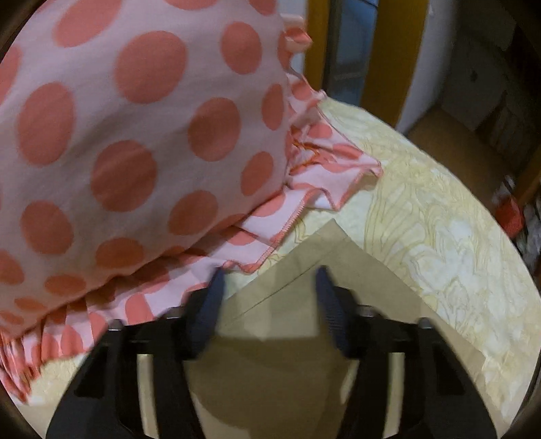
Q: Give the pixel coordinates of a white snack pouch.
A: I can't spot any white snack pouch.
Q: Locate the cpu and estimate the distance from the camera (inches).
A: I can't tell, because I don't see any cpu.
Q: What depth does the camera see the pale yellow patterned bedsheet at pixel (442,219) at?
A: It's roughly 5.4 inches from the lens.
